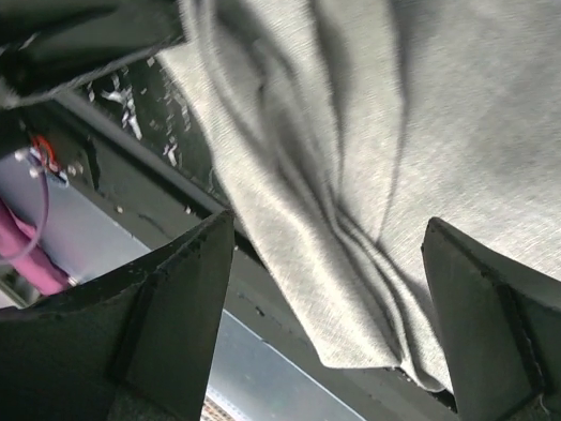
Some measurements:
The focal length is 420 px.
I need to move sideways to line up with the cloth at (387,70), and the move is 1.0 inches right.
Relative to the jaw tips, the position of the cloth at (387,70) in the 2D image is higher.
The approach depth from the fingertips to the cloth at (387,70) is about 2.2 inches.
